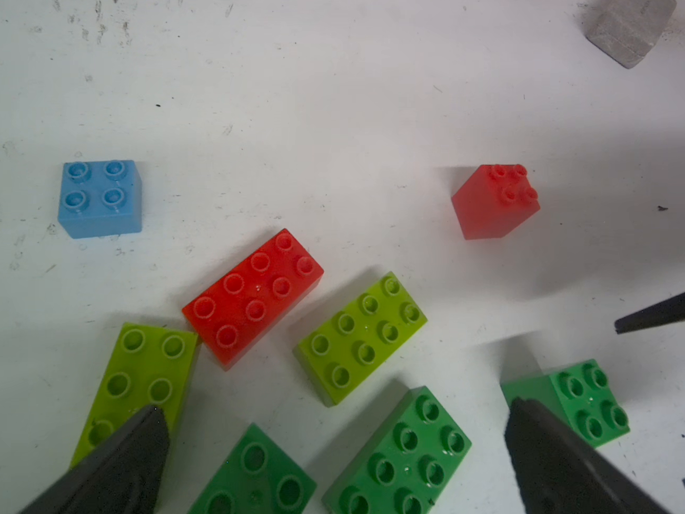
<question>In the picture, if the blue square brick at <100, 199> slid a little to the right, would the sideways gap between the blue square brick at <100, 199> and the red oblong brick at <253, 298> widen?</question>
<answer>no</answer>
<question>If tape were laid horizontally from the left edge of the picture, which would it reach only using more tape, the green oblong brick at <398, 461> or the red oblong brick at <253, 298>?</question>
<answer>the green oblong brick</answer>
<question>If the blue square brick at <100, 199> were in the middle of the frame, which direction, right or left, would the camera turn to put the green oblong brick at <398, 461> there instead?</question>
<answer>right</answer>
